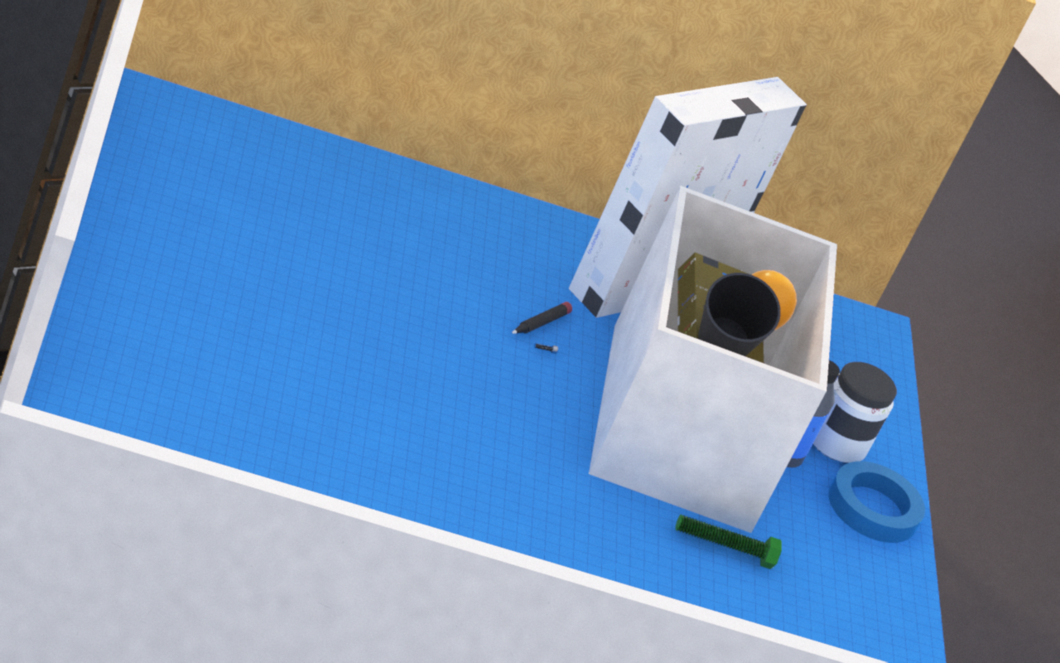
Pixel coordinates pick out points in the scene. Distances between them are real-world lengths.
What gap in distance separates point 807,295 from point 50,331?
908 millimetres

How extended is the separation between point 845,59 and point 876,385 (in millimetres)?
524

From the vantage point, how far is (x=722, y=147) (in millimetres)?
3577

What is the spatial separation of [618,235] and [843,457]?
1.242 ft

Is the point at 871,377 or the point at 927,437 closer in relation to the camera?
the point at 871,377

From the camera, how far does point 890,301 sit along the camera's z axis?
553.6cm

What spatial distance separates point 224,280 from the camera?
3.46 metres

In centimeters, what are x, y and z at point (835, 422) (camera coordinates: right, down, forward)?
(36.5, 10.8, 357.4)

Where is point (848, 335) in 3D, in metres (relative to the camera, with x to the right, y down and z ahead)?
(0.406, 0.005, 3.828)

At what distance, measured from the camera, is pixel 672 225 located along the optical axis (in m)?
3.49

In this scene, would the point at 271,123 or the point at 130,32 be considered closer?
the point at 130,32

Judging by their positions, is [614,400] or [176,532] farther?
[614,400]

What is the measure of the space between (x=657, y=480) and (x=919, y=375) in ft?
6.71

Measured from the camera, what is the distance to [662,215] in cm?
359.7

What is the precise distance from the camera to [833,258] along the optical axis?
353.2cm

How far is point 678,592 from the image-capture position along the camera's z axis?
3.31 meters

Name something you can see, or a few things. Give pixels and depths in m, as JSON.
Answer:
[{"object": "cup", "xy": [739, 313], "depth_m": 3.445}]

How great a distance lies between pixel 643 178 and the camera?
3.56 metres
